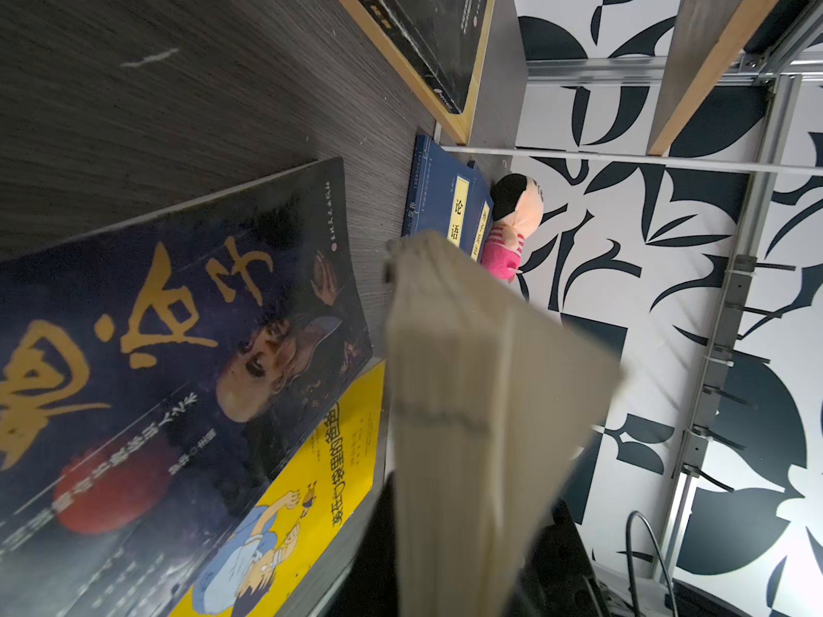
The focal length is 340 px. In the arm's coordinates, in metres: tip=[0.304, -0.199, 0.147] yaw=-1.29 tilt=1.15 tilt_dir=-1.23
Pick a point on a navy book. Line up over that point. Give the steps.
Navy book: at (448, 200)
Spot straight below the gripper: (157, 383)
Gap right in the image ≈ 0.323 m
Gap up in the image ≈ 0.021 m
Image right, in the arm's axes = (cos(yaw), sin(yaw)) = (cos(-1.29), sin(-1.29)) = (0.277, -0.961)
Image up, in the arm's axes = (-sin(yaw), cos(yaw)) = (0.961, 0.277)
Move = gap right · image right + gap up · image up = 0.323 · (0.277, -0.961) + 0.021 · (0.961, 0.277) = (0.110, -0.305) m
Target = tip + move = (0.304, -0.199) + (0.110, -0.305) = (0.414, -0.504) m
Distance to move = √(0.110² + (-0.305)²) = 0.324 m
Lined up to begin with (within 0.02 m)? 0.324 ≥ 0.02, so no
